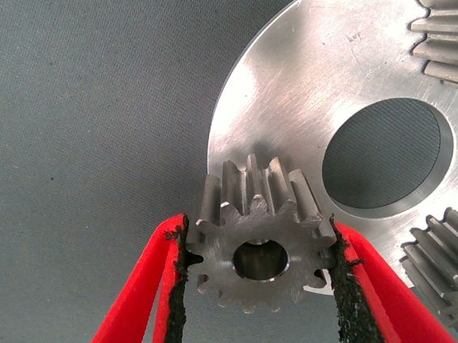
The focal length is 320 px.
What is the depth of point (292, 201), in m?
0.08
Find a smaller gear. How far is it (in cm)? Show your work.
Position in the image: (257, 250)
Edge pixels: (243, 307), (284, 171)
Size in pixels = sqrt((284 - 243)^2 + (307 - 171)^2) = 142 px
True size: about 4.1 cm
Depth = focal length * true size / size in pixels = 320 * 4.1 / 142 = 9.2 cm
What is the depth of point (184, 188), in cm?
13.5
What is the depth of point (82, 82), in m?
0.12
